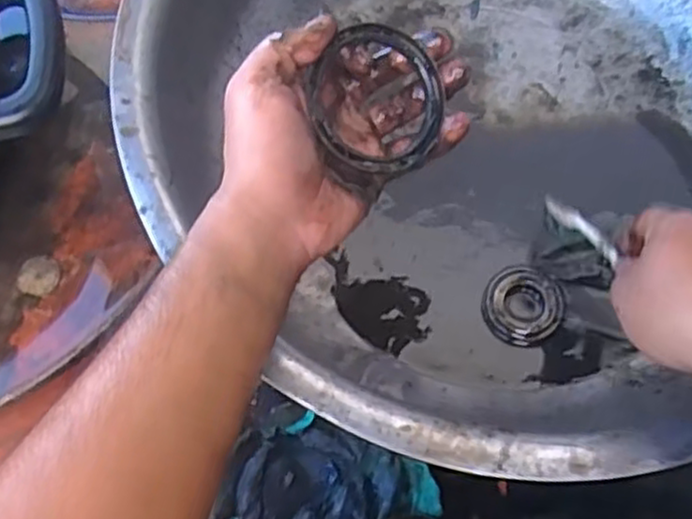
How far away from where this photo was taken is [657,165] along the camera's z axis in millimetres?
590

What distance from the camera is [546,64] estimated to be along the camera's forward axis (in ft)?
2.098

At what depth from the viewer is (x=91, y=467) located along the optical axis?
289mm

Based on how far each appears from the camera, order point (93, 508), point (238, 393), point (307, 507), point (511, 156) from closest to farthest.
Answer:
1. point (93, 508)
2. point (238, 393)
3. point (307, 507)
4. point (511, 156)

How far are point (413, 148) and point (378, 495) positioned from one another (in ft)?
0.788

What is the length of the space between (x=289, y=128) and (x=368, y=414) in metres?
0.158

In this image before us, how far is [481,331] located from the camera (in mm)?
549

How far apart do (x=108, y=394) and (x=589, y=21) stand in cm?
53.6

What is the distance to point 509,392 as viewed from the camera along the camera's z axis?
0.522m

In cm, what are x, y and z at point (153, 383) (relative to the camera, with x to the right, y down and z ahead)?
(-8.2, 5.3, 31.3)

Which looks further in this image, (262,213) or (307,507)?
(307,507)

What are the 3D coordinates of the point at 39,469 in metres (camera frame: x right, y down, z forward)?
(-0.120, 0.082, 0.287)

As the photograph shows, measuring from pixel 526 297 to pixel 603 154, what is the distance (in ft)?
0.488

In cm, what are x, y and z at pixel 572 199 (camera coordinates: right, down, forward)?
(18.2, -4.8, 58.9)

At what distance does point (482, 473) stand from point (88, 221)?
0.388m

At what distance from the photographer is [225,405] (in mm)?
329

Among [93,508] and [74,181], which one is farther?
[74,181]

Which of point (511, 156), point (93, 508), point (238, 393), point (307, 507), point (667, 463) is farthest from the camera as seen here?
point (511, 156)

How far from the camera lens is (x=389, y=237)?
1.893ft

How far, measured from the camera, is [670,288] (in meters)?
0.352

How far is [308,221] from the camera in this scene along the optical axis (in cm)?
36.8

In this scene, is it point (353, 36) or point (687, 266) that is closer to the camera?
point (687, 266)

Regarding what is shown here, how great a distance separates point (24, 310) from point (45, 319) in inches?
0.70
